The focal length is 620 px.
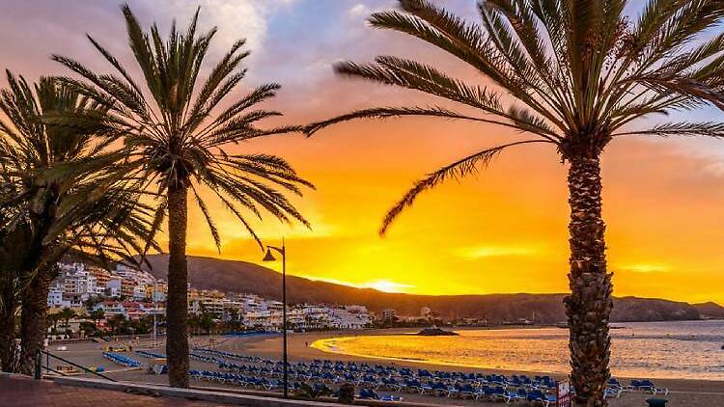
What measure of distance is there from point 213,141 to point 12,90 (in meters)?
6.39

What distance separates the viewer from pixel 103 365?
41625 millimetres

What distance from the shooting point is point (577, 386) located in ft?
28.9

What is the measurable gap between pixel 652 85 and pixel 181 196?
1045cm

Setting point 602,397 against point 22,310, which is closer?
point 602,397

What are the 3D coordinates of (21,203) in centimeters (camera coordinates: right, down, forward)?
(-943, 1, 1717)

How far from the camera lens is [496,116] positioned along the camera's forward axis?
405 inches

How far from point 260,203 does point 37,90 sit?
7556 millimetres

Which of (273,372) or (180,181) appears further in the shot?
(273,372)

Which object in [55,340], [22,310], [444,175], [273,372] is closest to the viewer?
[444,175]

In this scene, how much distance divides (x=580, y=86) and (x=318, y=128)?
4208 mm

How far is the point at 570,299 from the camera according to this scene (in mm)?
8938

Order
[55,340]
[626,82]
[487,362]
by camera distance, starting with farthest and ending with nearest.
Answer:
[55,340], [487,362], [626,82]

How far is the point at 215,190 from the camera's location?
14758 millimetres

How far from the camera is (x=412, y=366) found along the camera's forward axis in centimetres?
4775

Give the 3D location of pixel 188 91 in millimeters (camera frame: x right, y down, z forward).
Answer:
(-4004, -2599, 14312)

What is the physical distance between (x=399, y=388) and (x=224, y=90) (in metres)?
15.5

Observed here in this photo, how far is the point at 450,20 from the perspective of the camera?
8.76m

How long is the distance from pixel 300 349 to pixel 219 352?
20720 millimetres

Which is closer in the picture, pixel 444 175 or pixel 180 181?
pixel 444 175

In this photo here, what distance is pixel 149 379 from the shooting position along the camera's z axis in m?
30.8

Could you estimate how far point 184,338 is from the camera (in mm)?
14414

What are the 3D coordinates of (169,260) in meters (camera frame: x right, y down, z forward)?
(-4.49, 1.34, 14.43)
